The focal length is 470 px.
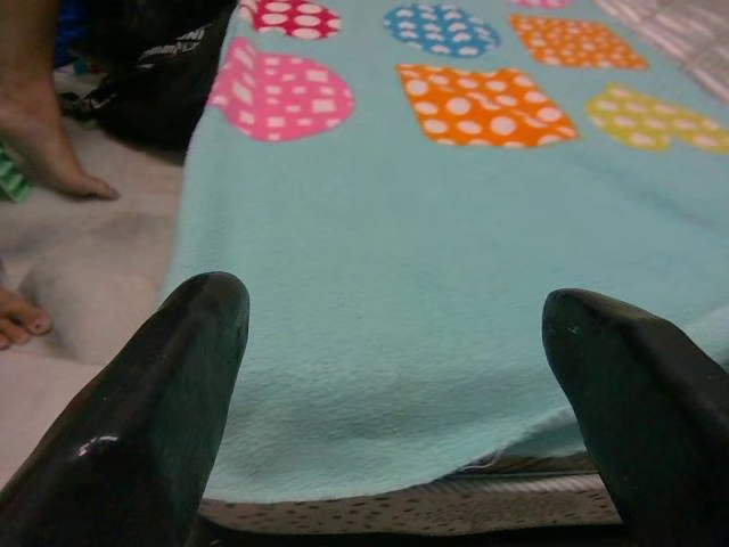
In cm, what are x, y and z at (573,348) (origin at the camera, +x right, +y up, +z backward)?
(4.0, -1.5, -9.0)

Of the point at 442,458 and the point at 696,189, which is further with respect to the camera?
the point at 696,189

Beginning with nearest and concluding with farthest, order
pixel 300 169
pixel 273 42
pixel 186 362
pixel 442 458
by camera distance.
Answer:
1. pixel 186 362
2. pixel 442 458
3. pixel 300 169
4. pixel 273 42

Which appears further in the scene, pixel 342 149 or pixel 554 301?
pixel 342 149

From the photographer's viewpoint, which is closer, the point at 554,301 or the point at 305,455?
the point at 554,301

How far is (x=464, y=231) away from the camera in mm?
275

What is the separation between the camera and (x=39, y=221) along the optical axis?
821 millimetres

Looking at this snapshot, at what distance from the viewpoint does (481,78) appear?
1.418 ft

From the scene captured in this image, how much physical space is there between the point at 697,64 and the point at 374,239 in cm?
52.4

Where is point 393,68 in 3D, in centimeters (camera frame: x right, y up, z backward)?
(2.3, 18.5, -41.8)

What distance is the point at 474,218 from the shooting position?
28.5 centimetres

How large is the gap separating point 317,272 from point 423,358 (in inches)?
2.76

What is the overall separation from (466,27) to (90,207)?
28.47 inches

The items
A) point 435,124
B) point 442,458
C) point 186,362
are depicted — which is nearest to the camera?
point 186,362

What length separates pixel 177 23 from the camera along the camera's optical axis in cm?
91.7

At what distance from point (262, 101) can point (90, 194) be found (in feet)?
2.150

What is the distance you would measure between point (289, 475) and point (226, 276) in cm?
13.9

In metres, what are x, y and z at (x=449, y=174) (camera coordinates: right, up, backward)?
(0.055, 0.066, -0.314)

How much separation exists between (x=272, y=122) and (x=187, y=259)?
14.6cm

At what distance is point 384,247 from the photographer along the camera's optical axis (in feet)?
0.846

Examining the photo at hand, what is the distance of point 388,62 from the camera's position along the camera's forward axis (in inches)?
16.79

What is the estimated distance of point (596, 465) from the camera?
0.273 ft

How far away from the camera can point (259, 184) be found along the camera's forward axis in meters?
0.281
